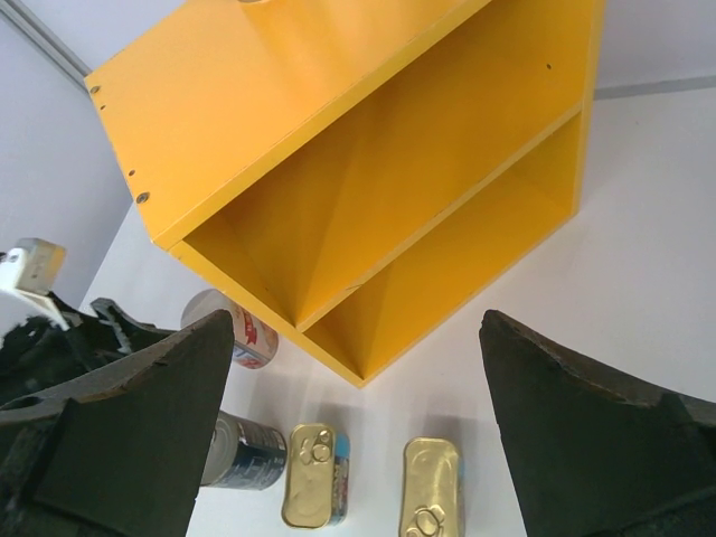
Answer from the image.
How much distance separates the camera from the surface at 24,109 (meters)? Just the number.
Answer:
0.74
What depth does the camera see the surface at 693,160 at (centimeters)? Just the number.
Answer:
52
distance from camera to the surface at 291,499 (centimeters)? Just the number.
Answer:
45
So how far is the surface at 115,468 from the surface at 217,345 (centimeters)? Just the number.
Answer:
6
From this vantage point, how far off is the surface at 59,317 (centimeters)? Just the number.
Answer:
35
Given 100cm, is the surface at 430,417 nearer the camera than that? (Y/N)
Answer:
Y
